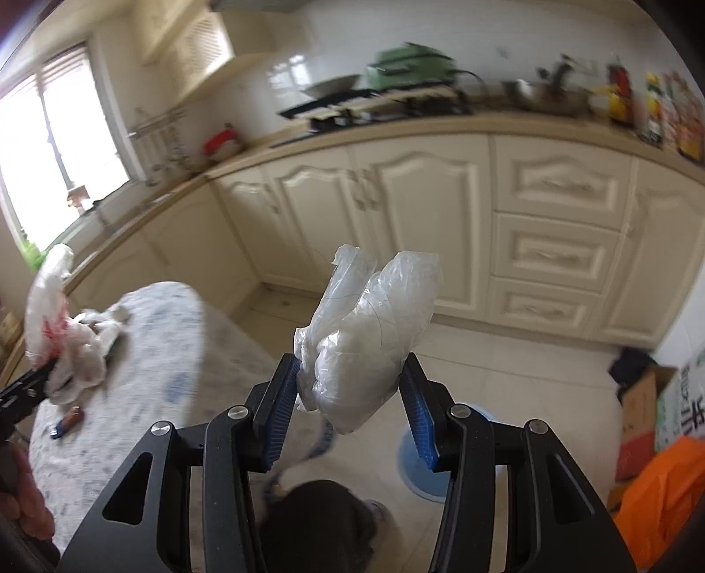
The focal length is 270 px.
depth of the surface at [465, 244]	30.1 inches
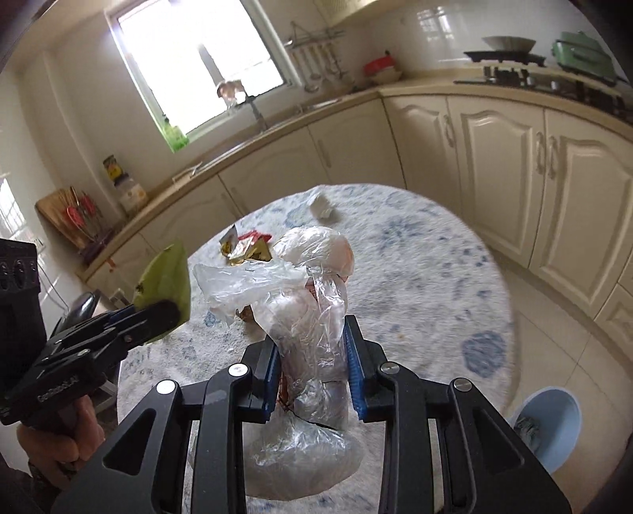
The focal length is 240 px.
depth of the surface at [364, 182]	46.3 inches
